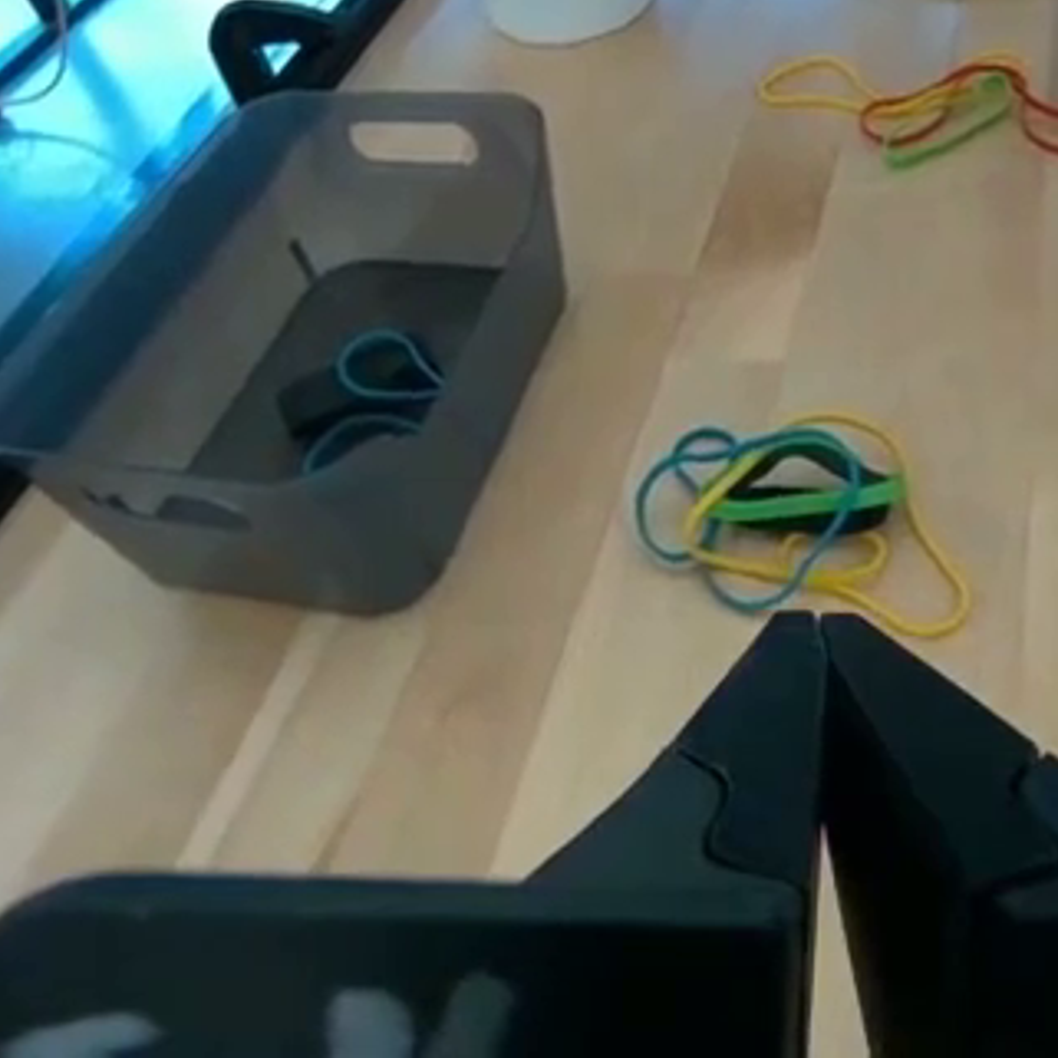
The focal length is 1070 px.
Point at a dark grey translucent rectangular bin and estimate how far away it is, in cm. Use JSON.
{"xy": [314, 238], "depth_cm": 47.3}
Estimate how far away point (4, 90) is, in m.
2.599
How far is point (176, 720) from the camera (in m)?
0.344
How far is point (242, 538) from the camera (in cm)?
32.9
